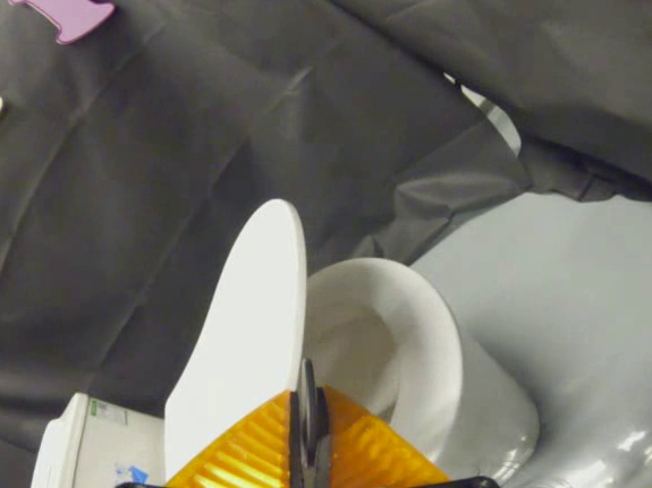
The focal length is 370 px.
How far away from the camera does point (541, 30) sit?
37.8 cm

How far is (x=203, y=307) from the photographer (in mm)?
978

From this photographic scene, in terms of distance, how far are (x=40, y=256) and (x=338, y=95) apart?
894 mm

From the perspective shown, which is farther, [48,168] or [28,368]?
[28,368]

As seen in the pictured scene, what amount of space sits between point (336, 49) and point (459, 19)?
0.35 meters

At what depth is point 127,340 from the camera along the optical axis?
0.91 metres

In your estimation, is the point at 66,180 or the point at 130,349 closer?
the point at 66,180

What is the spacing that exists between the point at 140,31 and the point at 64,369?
1112 millimetres

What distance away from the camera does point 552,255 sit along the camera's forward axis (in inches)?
24.70

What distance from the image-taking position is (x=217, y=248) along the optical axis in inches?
36.86

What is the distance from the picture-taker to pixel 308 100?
84.3 cm

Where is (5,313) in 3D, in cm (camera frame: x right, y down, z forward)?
(-89.6, 22.1, 70.4)

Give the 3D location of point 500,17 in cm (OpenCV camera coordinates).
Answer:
(28.1, -40.9, 41.3)

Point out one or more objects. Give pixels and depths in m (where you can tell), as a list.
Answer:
- black cloth wall [162, 130]: 0.771 m
- white tank [73, 487]
- open bowl [400, 344]
- pale glossy floor [627, 333]
- white lid [247, 333]

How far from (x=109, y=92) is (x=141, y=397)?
3.433 feet

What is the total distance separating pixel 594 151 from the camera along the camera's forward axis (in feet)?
1.64

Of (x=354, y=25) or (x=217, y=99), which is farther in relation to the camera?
(x=217, y=99)

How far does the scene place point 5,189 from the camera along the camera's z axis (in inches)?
24.45
